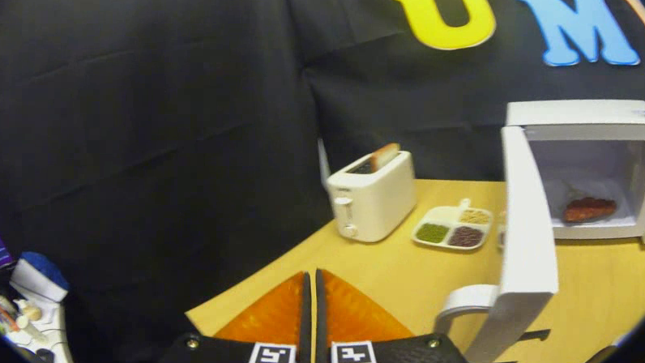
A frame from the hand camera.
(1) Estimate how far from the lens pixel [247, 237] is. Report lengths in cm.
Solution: 84.1 cm.
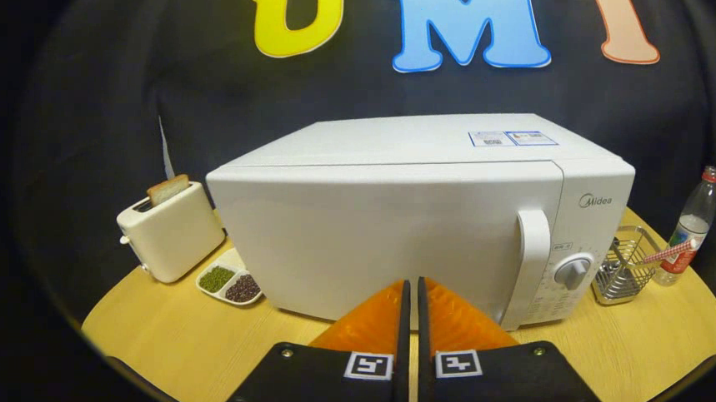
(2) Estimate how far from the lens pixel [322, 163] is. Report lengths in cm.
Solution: 22.0 cm.
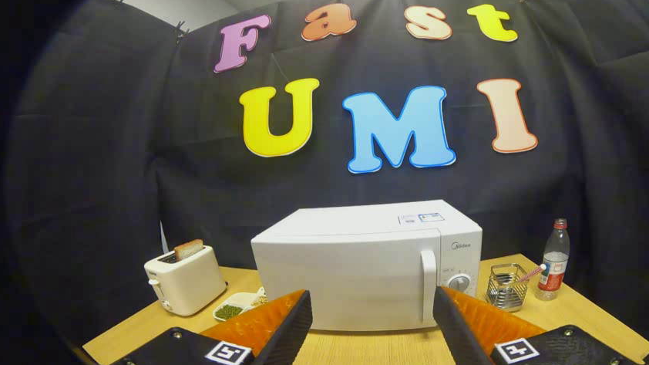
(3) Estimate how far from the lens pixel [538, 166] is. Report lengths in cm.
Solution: 57.9 cm.
